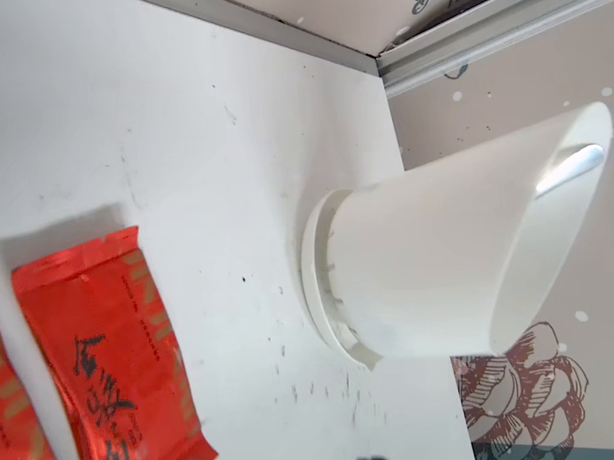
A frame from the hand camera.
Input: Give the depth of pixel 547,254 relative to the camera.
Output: 30.6 cm
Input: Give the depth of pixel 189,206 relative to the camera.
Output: 24.2 cm
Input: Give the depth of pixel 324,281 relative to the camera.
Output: 30.0 cm
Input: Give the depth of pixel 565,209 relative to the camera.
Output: 29.9 cm
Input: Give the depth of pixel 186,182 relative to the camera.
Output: 24.4 cm
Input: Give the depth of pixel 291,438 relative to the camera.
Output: 27.2 cm
